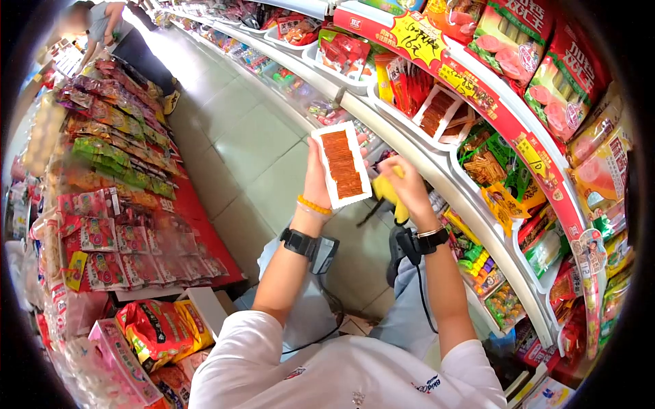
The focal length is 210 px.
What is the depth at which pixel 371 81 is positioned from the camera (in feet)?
1.399

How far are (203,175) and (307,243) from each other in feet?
3.051

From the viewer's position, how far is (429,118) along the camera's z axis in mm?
410

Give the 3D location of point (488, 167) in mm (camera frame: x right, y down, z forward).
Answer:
(349, -68, 332)

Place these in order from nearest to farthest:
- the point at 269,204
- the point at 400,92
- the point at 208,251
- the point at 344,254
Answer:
1. the point at 400,92
2. the point at 208,251
3. the point at 344,254
4. the point at 269,204

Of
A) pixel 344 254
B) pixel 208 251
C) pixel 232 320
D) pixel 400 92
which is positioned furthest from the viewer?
pixel 344 254

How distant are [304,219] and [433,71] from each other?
0.322m

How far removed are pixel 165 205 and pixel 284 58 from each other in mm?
713

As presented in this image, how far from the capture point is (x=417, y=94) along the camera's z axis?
16.12 inches

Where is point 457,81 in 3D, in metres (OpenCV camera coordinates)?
(0.189, -0.166, 0.212)

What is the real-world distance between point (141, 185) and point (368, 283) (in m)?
0.987

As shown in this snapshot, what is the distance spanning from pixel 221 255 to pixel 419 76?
2.908 feet

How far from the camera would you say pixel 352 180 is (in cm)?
36.6

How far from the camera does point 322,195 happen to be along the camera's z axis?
13.92 inches

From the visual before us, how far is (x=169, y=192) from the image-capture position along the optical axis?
2.332 ft

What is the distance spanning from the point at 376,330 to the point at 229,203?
823 millimetres

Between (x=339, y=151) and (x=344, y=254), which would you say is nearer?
(x=339, y=151)

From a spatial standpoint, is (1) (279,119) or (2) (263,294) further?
(1) (279,119)

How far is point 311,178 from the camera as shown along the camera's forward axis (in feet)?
1.137

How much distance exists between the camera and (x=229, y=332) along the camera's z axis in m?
0.265

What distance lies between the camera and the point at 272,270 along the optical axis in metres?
0.350

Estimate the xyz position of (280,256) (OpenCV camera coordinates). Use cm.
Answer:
(-7.2, 9.9, 35.1)

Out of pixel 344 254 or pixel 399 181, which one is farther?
pixel 344 254
